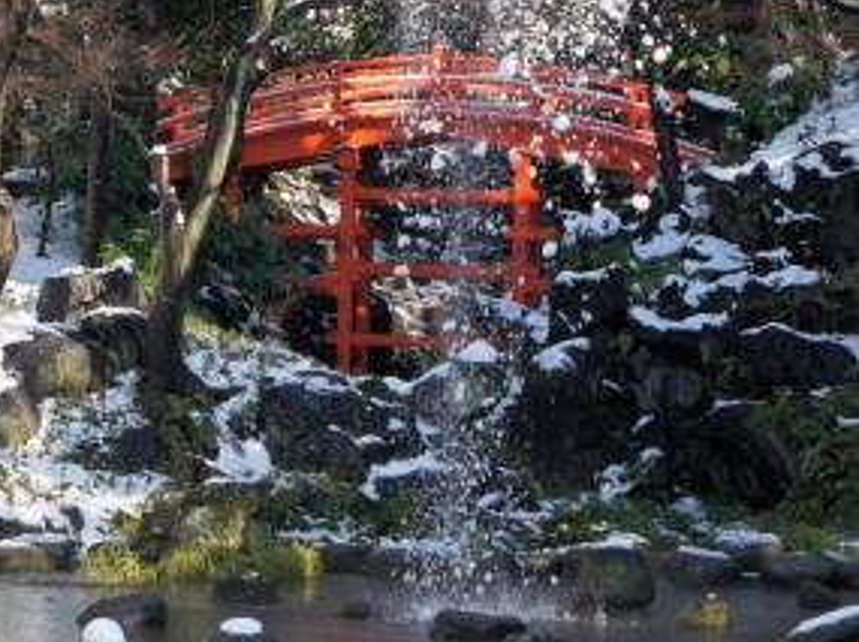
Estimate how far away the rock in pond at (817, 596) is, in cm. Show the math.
Edges: (795, 599), (838, 599)
Physical size ≈ 32.7 cm
Apparent size = 838 - 795 = 43 px
Focal length ≈ 2230 px
Distance from the camera = focal length × physical size / apparent size = 2230 × 32.7 / 43 = 1695.8 cm
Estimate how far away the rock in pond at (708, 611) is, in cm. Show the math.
Edges: (680, 617), (730, 617)
Physical size ≈ 34.3 cm
Apparent size = 730 - 680 = 50 px
Distance from the camera = focal length × physical size / apparent size = 2230 × 34.3 / 50 = 1529.8 cm
